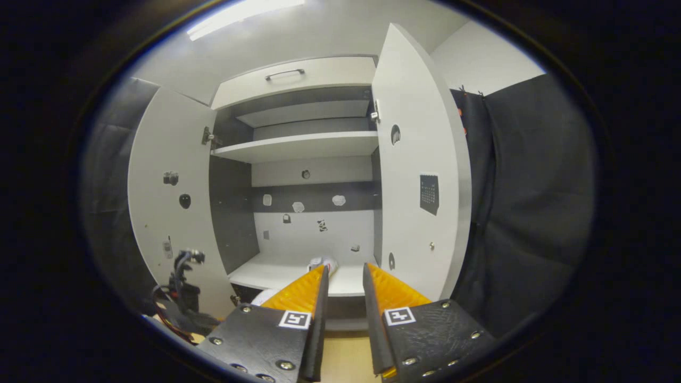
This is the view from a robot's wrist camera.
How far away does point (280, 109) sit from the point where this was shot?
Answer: 19.7 inches.
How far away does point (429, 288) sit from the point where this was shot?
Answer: 5.6 inches.
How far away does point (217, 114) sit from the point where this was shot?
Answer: 15.4 inches.
